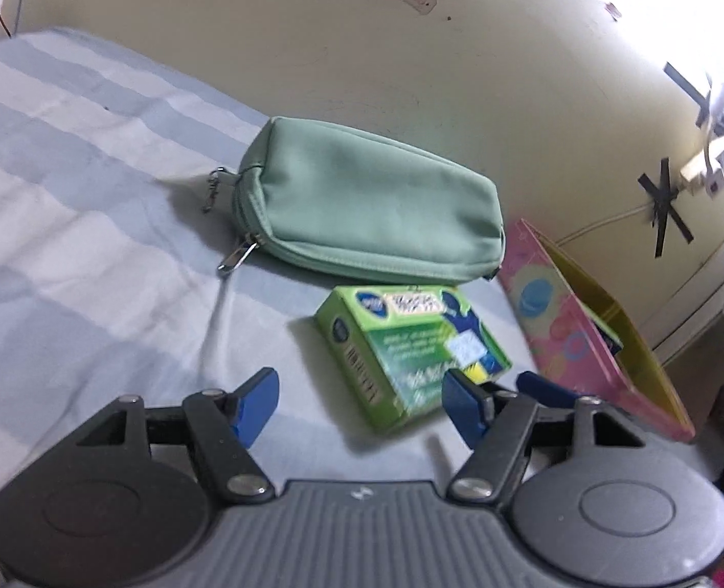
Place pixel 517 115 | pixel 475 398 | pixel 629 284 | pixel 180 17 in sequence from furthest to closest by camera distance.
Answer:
pixel 629 284, pixel 517 115, pixel 180 17, pixel 475 398

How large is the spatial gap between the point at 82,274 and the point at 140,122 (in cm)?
17.3

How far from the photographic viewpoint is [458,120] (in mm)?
424

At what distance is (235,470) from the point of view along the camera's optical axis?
65mm

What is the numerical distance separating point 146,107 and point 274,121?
15.9 cm

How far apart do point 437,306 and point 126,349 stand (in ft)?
0.615

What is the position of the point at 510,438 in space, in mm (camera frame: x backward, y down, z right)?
(-77, 33, 33)

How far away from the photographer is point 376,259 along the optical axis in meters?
0.255

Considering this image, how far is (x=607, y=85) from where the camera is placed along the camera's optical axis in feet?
1.224

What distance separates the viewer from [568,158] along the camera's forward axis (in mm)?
450

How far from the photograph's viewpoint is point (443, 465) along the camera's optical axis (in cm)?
19.6

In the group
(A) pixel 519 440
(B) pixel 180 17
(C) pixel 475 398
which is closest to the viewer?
(A) pixel 519 440

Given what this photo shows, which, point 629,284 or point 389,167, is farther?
point 629,284

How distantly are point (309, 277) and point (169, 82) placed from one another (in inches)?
11.57

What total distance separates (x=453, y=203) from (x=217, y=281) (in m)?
0.195

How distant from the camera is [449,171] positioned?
291 millimetres

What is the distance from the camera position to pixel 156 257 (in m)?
0.179

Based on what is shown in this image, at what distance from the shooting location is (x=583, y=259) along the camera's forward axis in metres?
0.562

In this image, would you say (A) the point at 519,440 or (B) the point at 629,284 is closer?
(A) the point at 519,440

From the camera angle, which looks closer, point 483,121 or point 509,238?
point 483,121

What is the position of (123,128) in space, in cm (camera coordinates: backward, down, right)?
(-23.1, -12.6, -18.3)

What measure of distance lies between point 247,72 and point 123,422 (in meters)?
0.423

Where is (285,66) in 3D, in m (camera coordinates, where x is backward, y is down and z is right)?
(-0.377, -0.261, -0.088)
